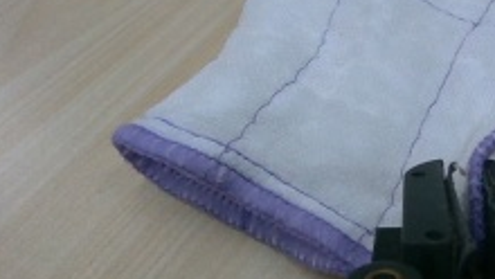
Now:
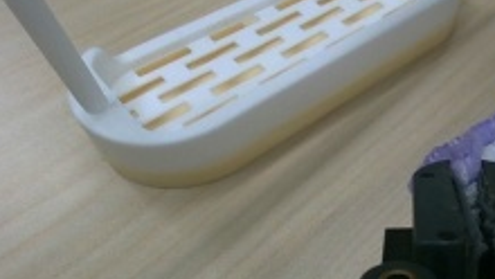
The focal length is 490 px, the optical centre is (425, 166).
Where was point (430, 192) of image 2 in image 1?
on the gripper
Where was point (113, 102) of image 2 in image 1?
out of view
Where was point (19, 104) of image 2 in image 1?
out of view
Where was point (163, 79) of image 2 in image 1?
out of view
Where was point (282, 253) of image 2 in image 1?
out of view
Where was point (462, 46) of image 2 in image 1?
out of view
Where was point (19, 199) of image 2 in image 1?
out of view
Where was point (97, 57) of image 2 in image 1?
out of view
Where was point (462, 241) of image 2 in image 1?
on the gripper
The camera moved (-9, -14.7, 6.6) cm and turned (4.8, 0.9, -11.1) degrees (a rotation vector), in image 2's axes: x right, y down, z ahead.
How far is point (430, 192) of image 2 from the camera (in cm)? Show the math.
In image 1: it moves with the camera, so can't triangulate
Depth by eye ~ 9.3 cm
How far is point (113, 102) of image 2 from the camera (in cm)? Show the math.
In image 1: out of view, so can't triangulate
Depth by eye ~ 15.6 cm
